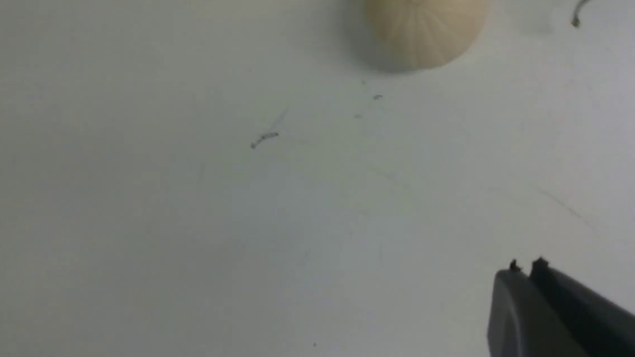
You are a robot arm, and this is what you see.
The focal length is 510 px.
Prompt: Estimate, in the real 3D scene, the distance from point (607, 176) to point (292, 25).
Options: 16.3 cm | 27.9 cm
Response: 16.3 cm

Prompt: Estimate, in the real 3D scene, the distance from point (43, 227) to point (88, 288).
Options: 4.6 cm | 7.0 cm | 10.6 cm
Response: 4.6 cm

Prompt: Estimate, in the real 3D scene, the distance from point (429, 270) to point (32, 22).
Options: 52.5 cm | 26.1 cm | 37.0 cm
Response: 26.1 cm

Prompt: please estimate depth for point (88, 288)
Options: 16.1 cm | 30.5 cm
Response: 30.5 cm

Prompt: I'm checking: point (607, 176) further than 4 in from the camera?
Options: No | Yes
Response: Yes

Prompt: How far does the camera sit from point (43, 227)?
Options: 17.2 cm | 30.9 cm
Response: 30.9 cm

